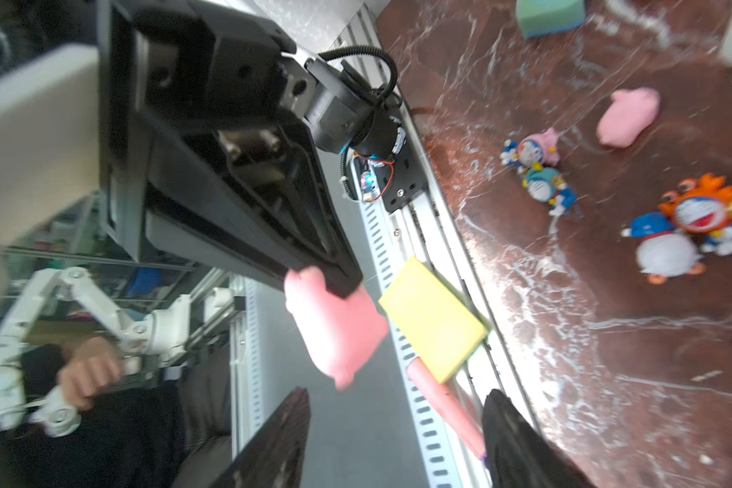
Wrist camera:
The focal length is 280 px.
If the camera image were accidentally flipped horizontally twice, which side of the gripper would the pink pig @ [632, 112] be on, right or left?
right
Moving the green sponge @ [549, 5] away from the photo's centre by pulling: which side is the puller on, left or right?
right
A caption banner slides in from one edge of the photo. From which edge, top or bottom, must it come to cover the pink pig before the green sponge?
bottom
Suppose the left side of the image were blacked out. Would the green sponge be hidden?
no
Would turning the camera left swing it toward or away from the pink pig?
away from
